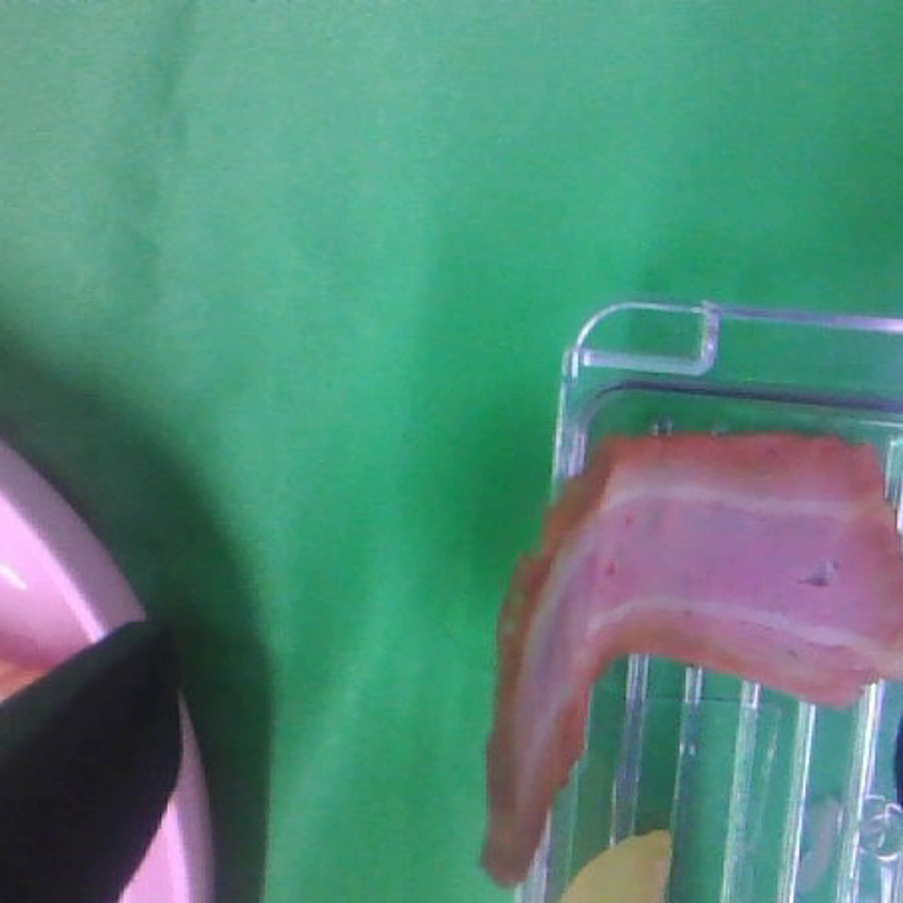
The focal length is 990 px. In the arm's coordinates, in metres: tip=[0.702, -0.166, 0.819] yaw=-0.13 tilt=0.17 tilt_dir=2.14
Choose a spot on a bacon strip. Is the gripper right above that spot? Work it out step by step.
Bacon strip: at (708, 579)
Spot straight below the gripper: (559, 633)
Gap right in the picture: about 0.025 m
Gap up in the picture: about -0.011 m (measured parallel to the ground, though from here the point appears above the landing spot)
Picture right, in the arm's axes = (cos(yaw), sin(yaw)) = (cos(-0.13), sin(-0.13)) = (0.992, -0.130)
Picture up, in the arm's axes = (-sin(yaw), cos(yaw)) = (0.130, 0.992)
Move = gap right * picture right + gap up * picture up = 0.025 * (0.992, -0.130) + (-0.011) * (0.130, 0.992) = (0.023, -0.014) m
Goal = tip + move = (0.702, -0.166) + (0.023, -0.014) = (0.725, -0.180) m
Length of the move = sqrt(0.023^2 + (-0.014)^2) = 0.027 m
Lined up (within 0.02 m)? 0.027 >= 0.02, so no
